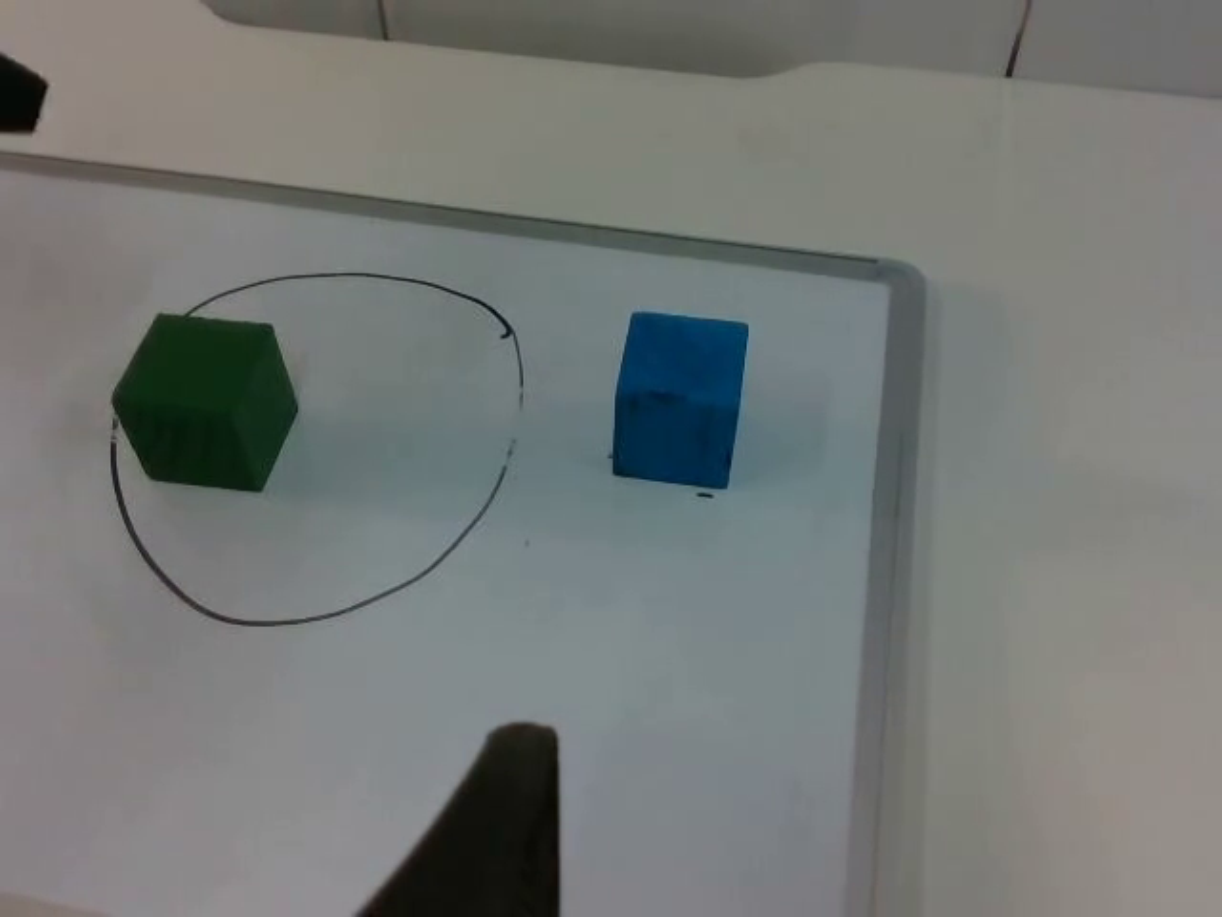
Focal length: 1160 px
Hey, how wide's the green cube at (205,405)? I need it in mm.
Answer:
~75 mm
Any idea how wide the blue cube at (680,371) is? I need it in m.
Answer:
~0.046 m
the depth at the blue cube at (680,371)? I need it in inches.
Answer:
~17.9 in
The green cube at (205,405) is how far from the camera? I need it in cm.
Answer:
~44.6 cm
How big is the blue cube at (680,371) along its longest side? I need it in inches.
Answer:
~2.7 in
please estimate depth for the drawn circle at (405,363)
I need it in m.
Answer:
~0.534 m
